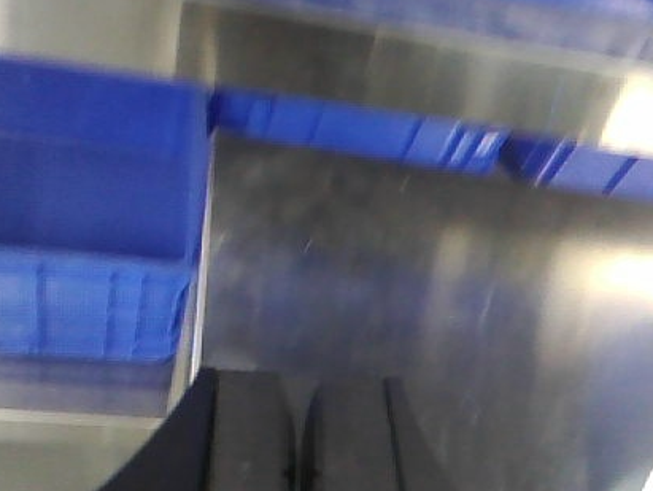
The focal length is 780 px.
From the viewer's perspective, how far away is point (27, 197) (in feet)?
2.944

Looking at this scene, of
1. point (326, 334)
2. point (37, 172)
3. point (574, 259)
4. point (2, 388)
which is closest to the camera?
point (326, 334)

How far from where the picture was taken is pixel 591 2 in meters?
0.500

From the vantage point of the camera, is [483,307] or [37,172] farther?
[37,172]

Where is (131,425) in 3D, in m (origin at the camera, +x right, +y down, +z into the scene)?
(-0.191, 0.176, 0.760)

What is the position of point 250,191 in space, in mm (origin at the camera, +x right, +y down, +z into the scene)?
(-45, -32, 463)

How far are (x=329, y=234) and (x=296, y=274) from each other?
3.8 cm

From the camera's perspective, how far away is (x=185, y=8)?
39.8 centimetres

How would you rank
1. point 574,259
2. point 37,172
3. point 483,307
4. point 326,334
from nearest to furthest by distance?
point 326,334
point 483,307
point 574,259
point 37,172

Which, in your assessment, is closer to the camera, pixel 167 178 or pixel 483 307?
pixel 483 307

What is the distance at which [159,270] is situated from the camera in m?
0.686

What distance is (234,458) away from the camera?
96 millimetres

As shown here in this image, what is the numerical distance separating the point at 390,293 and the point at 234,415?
340mm

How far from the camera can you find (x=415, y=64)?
17.30 inches

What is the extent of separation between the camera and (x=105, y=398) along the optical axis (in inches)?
30.19

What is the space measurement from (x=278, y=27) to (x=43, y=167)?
0.608m

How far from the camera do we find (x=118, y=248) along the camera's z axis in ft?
2.903

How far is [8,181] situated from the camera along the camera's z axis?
0.905 meters

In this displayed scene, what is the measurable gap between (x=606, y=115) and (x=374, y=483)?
1.427 ft

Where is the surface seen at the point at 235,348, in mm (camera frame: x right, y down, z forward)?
(-45, 52, 393)

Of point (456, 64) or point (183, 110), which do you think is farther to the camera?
point (183, 110)

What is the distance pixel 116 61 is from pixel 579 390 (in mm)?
305

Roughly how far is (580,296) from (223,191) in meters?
0.221
